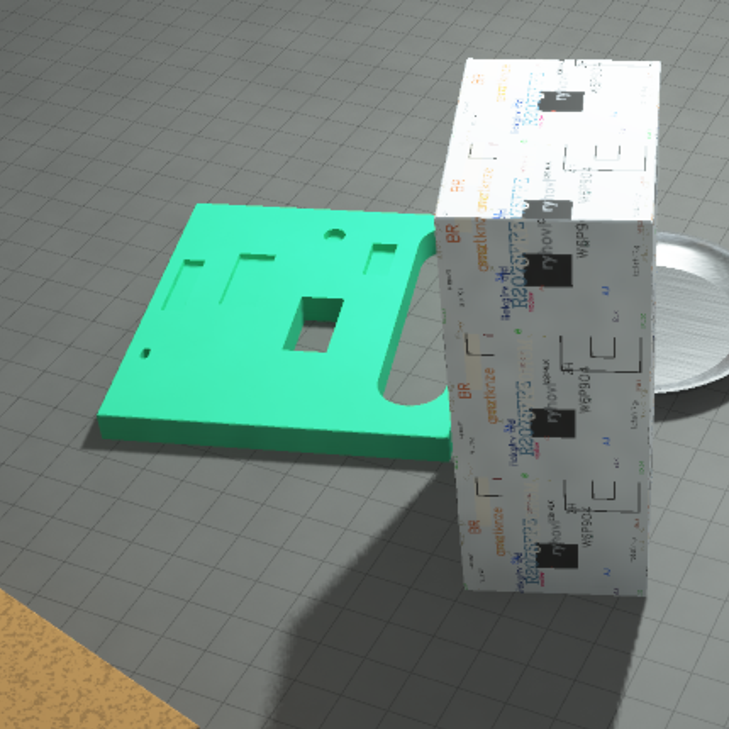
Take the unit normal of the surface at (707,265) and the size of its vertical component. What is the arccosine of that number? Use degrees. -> 25
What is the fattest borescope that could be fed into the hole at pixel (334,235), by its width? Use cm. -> 1.3
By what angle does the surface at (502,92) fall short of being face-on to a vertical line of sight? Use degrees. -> 0
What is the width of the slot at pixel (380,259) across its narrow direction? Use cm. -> 1.5
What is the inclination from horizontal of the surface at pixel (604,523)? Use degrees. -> 90
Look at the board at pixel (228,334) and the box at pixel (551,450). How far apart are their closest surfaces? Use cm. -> 1.6
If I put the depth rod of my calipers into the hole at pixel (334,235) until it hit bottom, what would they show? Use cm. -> 0.5
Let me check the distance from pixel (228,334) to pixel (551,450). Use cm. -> 27.3
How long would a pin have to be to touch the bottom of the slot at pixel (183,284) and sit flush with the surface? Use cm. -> 0.4
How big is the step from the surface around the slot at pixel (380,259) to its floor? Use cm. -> 0.6
